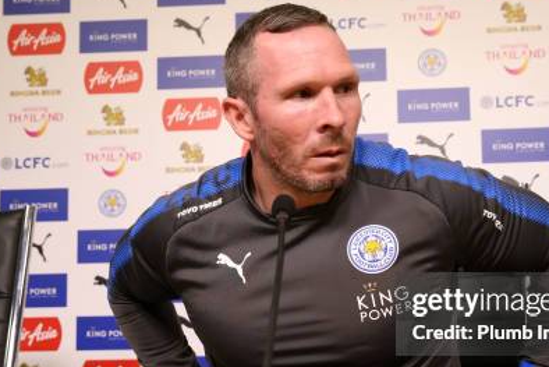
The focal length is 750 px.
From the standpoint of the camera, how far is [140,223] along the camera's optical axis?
5.57 feet

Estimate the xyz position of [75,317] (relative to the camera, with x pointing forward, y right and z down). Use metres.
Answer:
(3.17, -0.83, 0.56)

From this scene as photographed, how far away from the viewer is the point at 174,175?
3210 mm

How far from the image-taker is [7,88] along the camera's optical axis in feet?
11.1

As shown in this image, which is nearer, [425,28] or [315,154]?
[315,154]

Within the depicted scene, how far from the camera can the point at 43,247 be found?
10.6 ft

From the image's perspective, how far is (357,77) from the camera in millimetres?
1492

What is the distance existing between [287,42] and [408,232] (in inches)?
17.5

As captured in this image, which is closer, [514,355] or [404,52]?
[514,355]

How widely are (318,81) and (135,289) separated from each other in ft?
2.19

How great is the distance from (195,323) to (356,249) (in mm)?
373

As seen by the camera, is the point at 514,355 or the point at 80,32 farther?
the point at 80,32

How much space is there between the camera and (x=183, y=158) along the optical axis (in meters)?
3.21

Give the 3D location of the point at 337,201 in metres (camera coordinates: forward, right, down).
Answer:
(1.51, 0.13, 0.04)

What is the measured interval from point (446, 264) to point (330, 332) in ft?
0.93

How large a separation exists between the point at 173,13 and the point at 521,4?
58.0 inches

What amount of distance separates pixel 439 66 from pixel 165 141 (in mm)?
1198

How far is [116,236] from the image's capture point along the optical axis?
3181 millimetres

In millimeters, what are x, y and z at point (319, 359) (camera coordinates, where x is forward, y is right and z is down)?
(1415, 86, 335)

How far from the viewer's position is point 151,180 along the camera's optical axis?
322cm

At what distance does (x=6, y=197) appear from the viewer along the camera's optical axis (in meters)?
3.30
